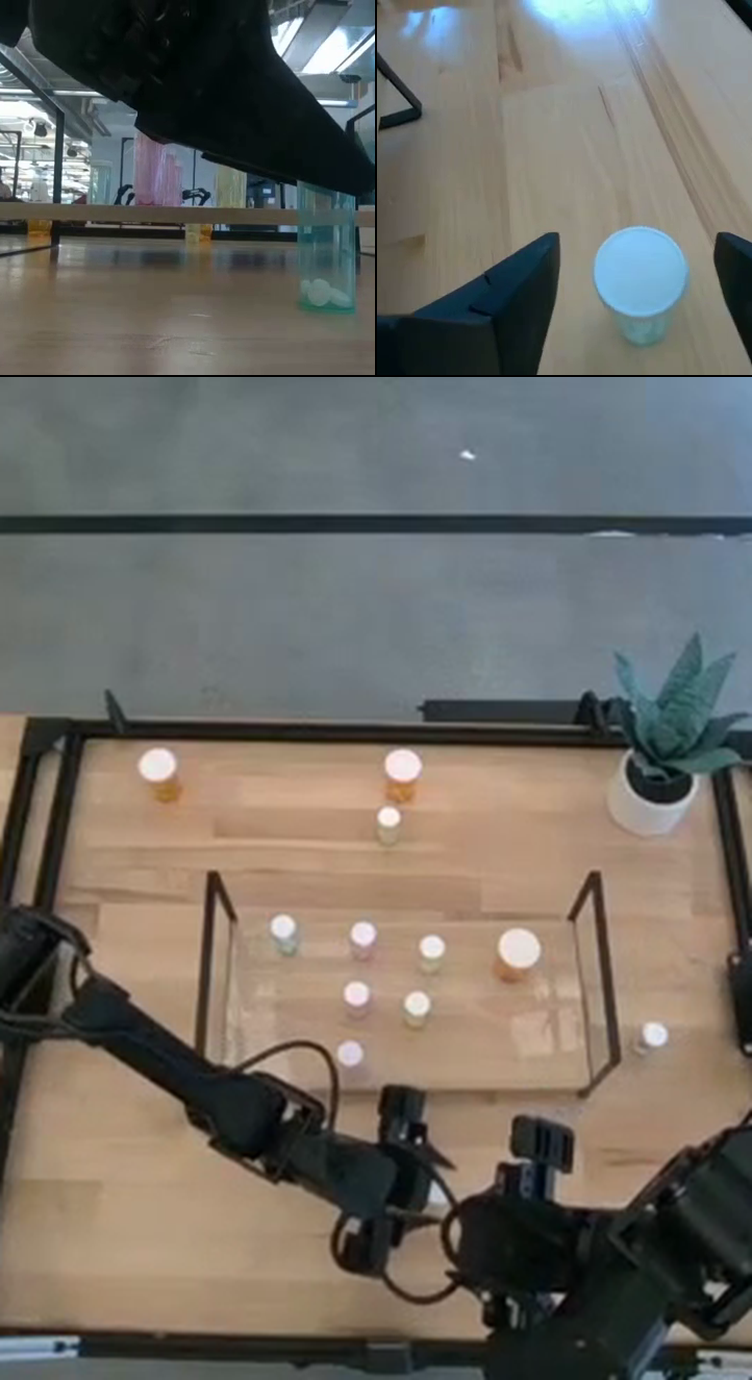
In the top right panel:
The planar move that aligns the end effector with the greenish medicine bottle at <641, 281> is 0.1 cm right and 0.0 cm down.
